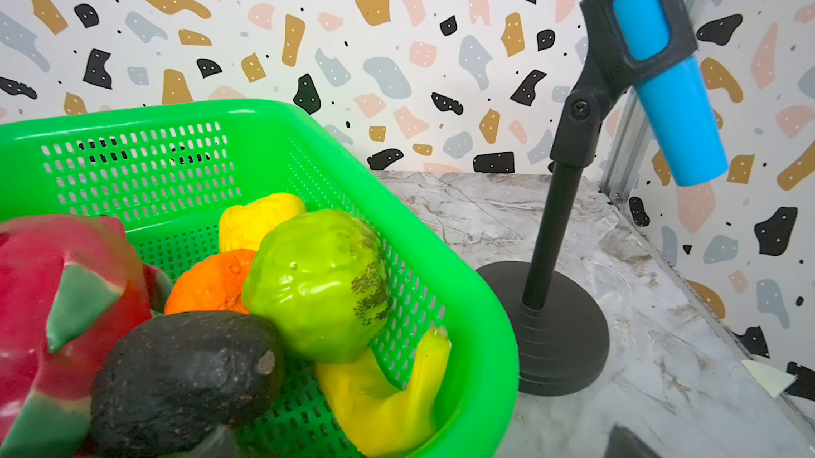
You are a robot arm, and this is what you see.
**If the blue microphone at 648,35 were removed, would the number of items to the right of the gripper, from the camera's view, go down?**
yes

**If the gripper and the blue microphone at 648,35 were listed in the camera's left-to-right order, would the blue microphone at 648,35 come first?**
no

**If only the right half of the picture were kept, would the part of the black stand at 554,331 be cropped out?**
no

